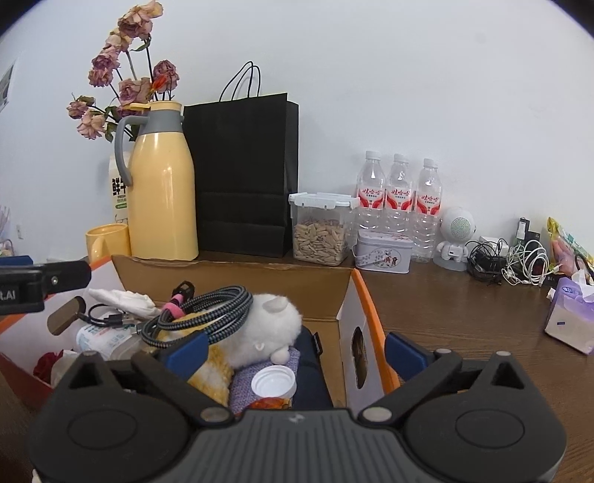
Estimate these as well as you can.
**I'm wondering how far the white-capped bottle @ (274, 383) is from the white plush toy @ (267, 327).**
Roughly 40 millimetres

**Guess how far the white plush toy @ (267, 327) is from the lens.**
Roughly 191 millimetres

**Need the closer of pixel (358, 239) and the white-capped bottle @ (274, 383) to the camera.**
The white-capped bottle @ (274, 383)

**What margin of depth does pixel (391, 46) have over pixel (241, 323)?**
Roughly 273 millimetres

